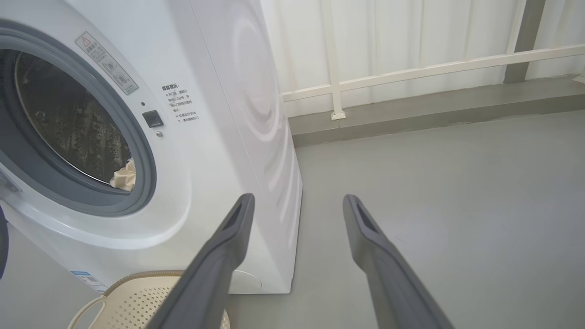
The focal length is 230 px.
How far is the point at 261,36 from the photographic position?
0.530 metres

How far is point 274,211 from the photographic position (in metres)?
0.484

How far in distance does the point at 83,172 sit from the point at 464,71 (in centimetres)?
151.8

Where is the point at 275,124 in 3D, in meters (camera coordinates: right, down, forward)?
(-0.037, -0.146, 0.572)

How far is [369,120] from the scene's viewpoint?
110.1 centimetres

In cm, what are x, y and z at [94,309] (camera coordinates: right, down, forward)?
(-43.4, 28.3, 48.2)

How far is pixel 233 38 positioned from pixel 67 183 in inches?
18.01

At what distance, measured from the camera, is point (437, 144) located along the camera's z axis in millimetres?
938

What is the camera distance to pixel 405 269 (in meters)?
0.070

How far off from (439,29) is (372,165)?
727 millimetres

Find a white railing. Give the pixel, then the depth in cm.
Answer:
(412,72), 109.9 cm

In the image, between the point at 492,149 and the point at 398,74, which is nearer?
the point at 492,149

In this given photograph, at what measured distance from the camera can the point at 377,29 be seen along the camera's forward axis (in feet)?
3.381

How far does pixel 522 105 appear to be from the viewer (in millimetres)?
940

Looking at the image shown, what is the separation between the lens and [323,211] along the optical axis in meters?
0.768

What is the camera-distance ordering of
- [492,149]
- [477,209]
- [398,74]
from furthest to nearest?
[398,74] > [492,149] > [477,209]

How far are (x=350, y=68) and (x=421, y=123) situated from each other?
44.5 cm

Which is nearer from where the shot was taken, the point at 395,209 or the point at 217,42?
the point at 217,42
